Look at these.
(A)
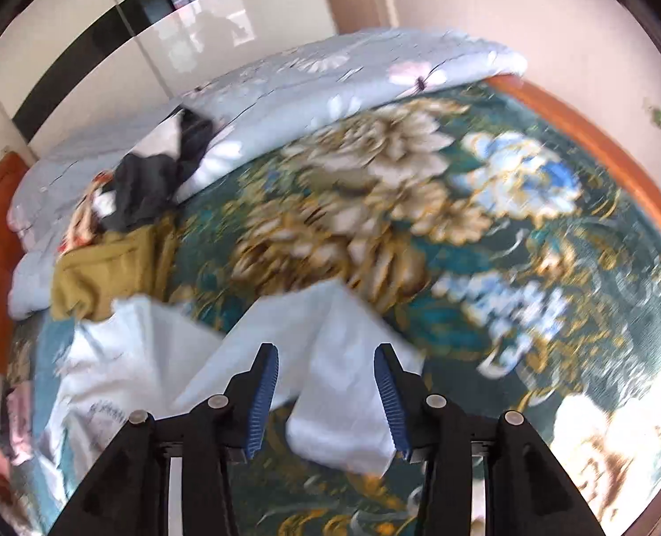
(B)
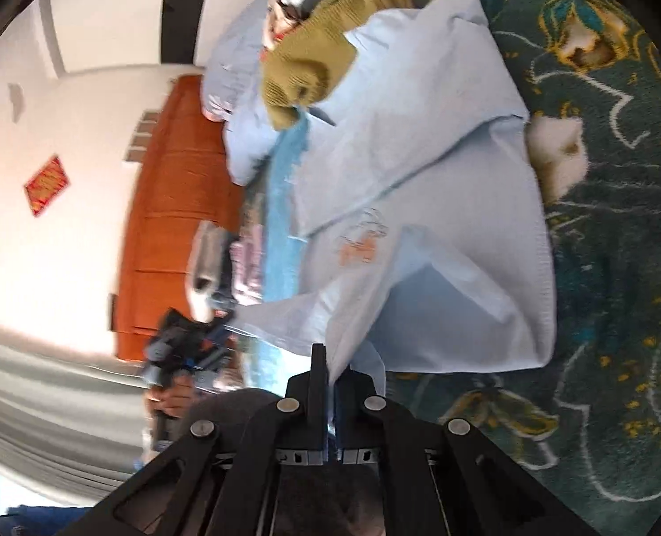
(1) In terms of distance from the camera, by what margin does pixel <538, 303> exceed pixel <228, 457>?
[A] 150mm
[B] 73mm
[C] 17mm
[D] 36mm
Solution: [D]
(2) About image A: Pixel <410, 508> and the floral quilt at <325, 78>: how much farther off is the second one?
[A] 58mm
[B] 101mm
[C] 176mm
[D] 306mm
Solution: [D]
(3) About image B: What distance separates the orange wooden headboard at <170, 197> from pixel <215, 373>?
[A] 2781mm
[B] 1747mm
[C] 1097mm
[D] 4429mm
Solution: [C]
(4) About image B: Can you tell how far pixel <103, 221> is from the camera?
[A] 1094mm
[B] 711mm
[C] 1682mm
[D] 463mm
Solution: [A]
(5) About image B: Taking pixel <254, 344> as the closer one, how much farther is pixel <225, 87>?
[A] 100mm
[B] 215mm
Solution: [B]
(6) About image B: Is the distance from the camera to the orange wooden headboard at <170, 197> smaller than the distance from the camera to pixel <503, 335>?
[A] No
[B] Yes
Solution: [A]
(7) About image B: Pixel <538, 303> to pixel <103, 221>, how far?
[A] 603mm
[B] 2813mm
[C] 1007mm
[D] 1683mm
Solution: [D]
